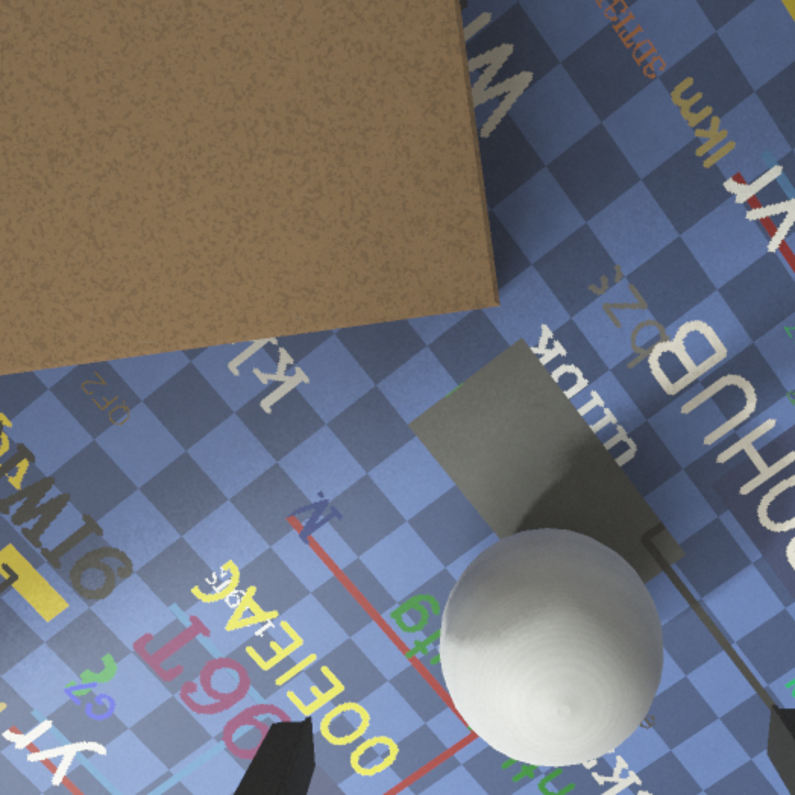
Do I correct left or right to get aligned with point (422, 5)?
Left.
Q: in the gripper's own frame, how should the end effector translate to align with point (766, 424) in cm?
5.3cm right and 3.9cm up.
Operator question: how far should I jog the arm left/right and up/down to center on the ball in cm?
0.2cm right and 1.2cm up.
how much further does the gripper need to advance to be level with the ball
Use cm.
0.5cm.
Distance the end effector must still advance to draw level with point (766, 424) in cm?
4.6cm.
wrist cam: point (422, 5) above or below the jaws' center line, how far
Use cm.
11.0cm up.
